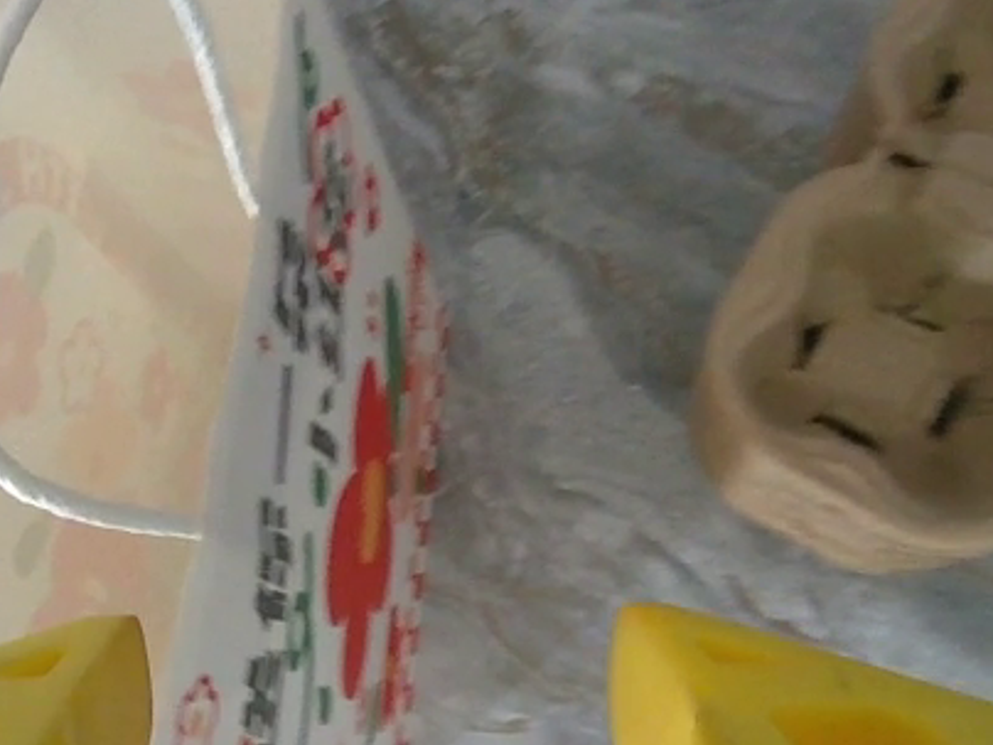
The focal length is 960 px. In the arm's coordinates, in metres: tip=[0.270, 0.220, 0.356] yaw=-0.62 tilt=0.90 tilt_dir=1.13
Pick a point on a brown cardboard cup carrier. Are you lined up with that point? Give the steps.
Brown cardboard cup carrier: at (920, 342)
Where the gripper would land if lowered vertically: (565, 719)
Error right in the picture ≈ 0.133 m
Error up in the picture ≈ 0.108 m
Picture right, in the arm's axes = (cos(yaw), sin(yaw)) = (cos(-0.62), sin(-0.62)) = (0.814, -0.581)
Picture up, in the arm's axes = (-sin(yaw), cos(yaw)) = (0.581, 0.814)
Move = error right * picture right + error up * picture up = 0.133 * (0.814, -0.581) + 0.108 * (0.581, 0.814) = (0.171, 0.011) m
Target = tip + move = (0.270, 0.220) + (0.171, 0.011) = (0.441, 0.231) m
Length of the move = sqrt(0.171^2 + 0.011^2) = 0.171 m
Lined up (within 0.02 m)? 0.171 >= 0.02, so no
